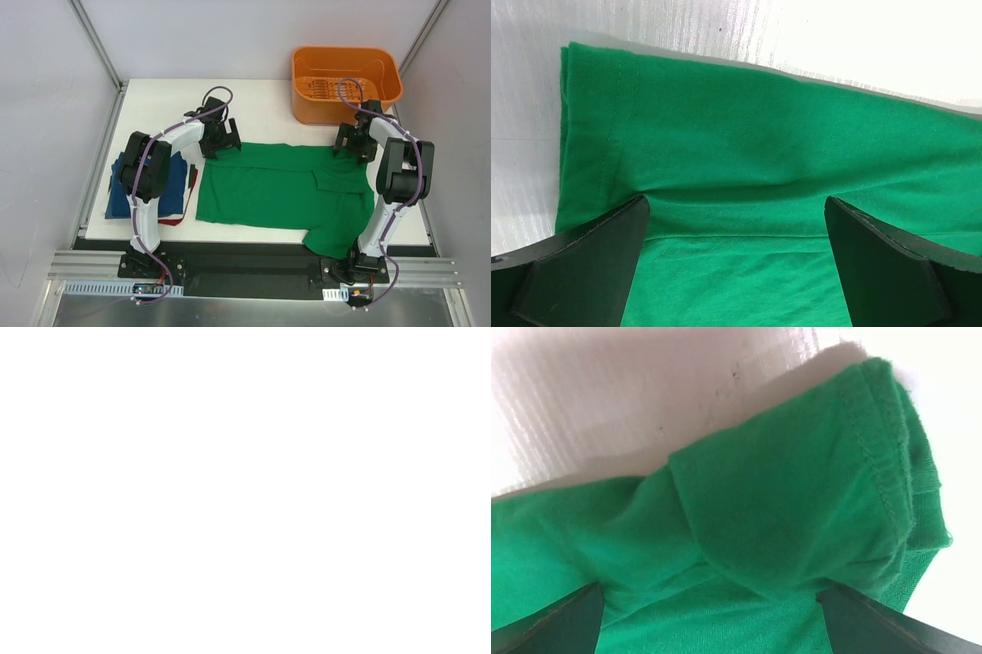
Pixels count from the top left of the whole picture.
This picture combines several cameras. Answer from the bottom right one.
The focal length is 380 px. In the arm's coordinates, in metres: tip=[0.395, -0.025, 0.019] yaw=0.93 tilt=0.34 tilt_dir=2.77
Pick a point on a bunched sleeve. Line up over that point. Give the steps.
Bunched sleeve: pixel (794, 500)
Going straight down, the gripper lands at: (717, 585)
Gap right in the picture ~ 0.027 m
Gap up in the picture ~ 0.038 m
Picture right, in the arm's axes = (cos(yaw), sin(yaw)) = (cos(0.93), sin(0.93)) = (0.598, 0.802)
Picture up, in the arm's axes = (-sin(yaw), cos(yaw)) = (-0.802, 0.598)
Move = gap right * picture right + gap up * picture up = 0.027 * (0.598, 0.802) + 0.038 * (-0.802, 0.598) = (-0.014, 0.044) m
New position = tip + move = (0.395, -0.025) + (-0.014, 0.044) = (0.381, 0.019) m
Length of the move = sqrt((-0.014)**2 + 0.044**2) = 0.046 m
Lined up before moving (within 0.02 m)? 0.046 >= 0.02, so no
